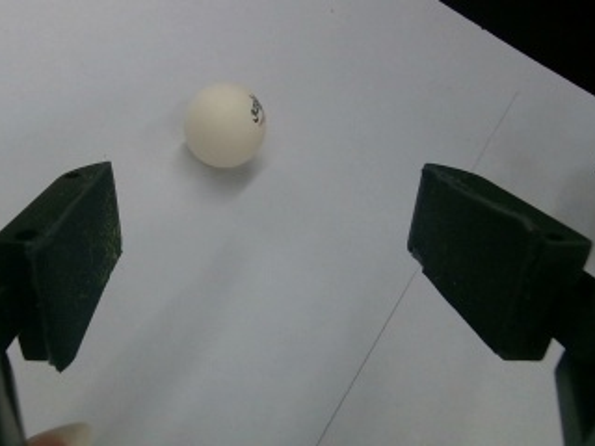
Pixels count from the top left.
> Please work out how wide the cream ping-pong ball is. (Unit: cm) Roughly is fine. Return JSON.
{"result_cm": 4}
